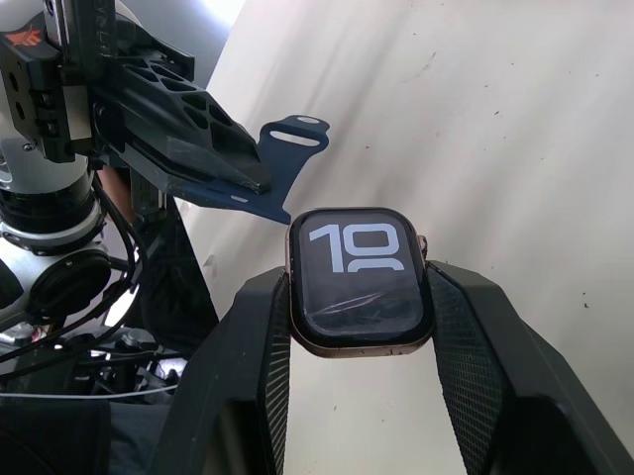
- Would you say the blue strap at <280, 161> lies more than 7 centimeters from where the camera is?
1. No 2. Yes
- 2
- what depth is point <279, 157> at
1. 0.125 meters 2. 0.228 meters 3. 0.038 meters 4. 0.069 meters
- 1
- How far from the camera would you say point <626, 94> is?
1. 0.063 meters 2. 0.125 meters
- 2
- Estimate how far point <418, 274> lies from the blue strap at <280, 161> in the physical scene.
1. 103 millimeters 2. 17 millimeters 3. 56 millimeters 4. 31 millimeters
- 3
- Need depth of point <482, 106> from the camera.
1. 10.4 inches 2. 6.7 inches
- 2
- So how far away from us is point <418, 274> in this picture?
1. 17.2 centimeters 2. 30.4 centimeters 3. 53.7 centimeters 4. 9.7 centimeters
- 4
